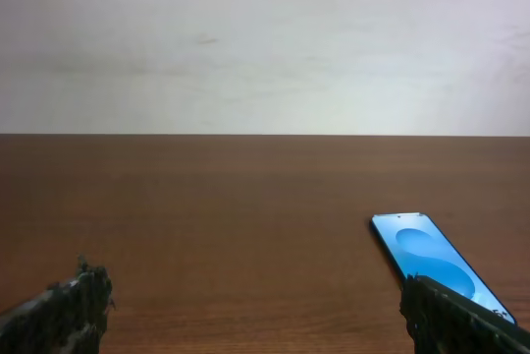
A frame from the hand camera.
<question>if the hand moves 30 centimeters straight ahead, does it still fall short of the phone
(yes/no)</question>
<answer>No</answer>
<question>If the gripper were to line up with the phone, would it shift left or right? Answer in a sentence.</question>
<answer>To grasp the phone, the jaws have to slide right.</answer>
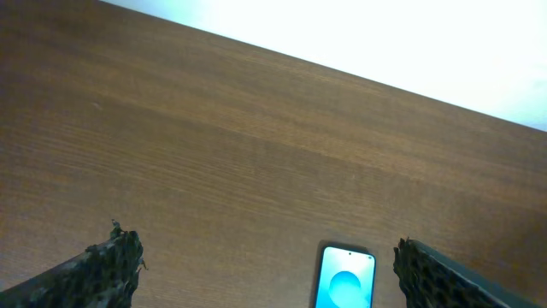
<question>if the hand moves 26 centimeters straight ahead, does it still fall short of the phone
(yes/no)</question>
<answer>No</answer>
<question>If the gripper were to line up with the phone, would it shift left or right? Answer in a sentence.</question>
<answer>To grasp the phone, the jaws have to slide right.</answer>
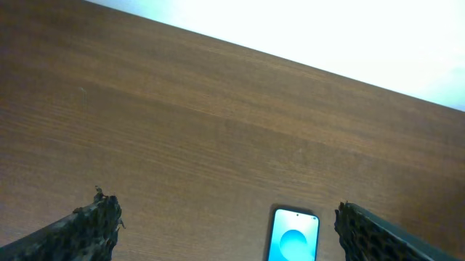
<question>if the hand moves 7.9 centimeters straight ahead, does it still fall short of the phone
(yes/no)</question>
<answer>Yes</answer>
<question>If the gripper were to line up with the phone, would it shift left or right? Answer in a sentence.</question>
<answer>To grasp the phone, the jaws have to slide right.</answer>
